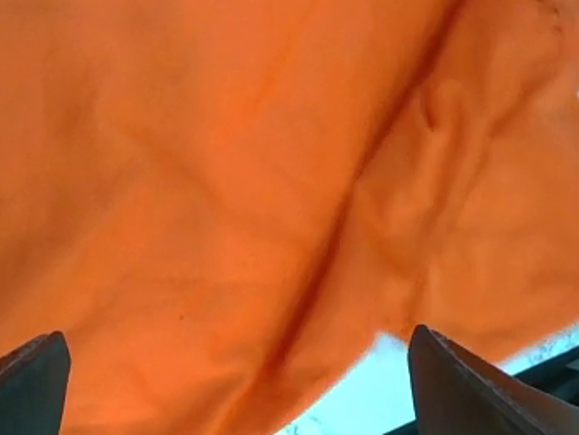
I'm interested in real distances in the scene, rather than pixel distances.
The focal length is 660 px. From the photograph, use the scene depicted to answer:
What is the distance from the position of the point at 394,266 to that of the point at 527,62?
133 mm

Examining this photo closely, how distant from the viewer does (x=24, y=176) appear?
0.25m

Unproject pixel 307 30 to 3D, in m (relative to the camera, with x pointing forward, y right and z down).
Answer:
(0.326, 0.008, -0.090)

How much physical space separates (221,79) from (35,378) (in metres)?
0.20

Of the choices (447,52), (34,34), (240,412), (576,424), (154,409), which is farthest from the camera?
(447,52)

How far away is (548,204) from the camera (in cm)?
37.8

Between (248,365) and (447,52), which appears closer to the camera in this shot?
(248,365)

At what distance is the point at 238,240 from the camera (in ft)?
1.04

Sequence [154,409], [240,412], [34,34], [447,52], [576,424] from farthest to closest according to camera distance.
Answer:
[447,52]
[240,412]
[154,409]
[34,34]
[576,424]

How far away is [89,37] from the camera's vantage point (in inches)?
10.37

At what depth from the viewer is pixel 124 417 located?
11.35 inches

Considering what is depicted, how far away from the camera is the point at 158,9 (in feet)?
0.92

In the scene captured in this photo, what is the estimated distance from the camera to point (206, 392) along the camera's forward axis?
312 mm

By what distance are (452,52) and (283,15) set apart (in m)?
0.10

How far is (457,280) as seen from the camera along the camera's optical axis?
1.251 feet

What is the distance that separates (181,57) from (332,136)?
9.2 cm

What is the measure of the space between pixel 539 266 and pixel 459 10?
0.15m

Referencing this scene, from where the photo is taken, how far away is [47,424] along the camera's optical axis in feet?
0.41

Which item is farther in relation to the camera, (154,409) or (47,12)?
(154,409)

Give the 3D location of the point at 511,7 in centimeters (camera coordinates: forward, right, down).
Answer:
(37.1, 11.9, -11.3)

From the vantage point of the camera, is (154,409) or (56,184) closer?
(56,184)

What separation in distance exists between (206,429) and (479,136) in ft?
0.69

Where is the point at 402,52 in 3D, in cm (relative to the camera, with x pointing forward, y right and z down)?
(36.4, 6.0, -8.8)
